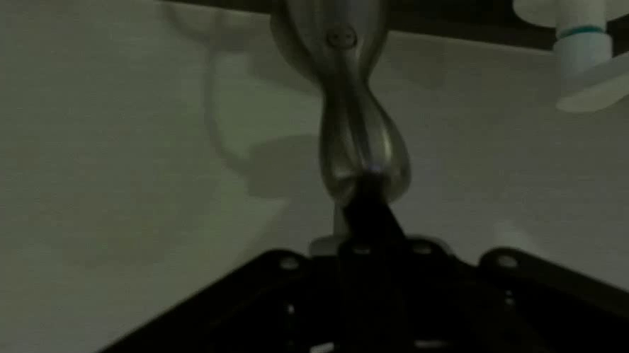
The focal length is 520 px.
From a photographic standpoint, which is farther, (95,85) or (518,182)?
(518,182)

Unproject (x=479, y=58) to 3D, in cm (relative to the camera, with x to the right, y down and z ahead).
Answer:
(10.5, -7.6, 34.4)

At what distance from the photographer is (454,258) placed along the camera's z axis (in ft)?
0.419

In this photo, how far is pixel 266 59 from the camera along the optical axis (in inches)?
12.99

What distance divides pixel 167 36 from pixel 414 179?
18.2 cm

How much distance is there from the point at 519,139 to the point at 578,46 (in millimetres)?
111

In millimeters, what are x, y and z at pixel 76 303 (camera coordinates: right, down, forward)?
(-147, 79, 311)

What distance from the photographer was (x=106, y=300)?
0.314 m

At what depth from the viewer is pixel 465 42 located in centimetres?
34.3

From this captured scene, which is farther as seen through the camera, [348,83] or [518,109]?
[518,109]

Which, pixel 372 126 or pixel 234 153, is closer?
pixel 372 126

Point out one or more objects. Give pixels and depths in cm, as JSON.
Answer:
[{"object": "metal lever", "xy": [360, 143], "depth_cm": 16.3}]

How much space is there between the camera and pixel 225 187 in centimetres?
32.8

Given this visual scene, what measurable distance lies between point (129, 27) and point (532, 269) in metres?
0.281

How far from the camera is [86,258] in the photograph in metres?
0.312

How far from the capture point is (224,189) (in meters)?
0.328

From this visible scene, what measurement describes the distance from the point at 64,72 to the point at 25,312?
150 millimetres

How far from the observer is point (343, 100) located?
17.8cm
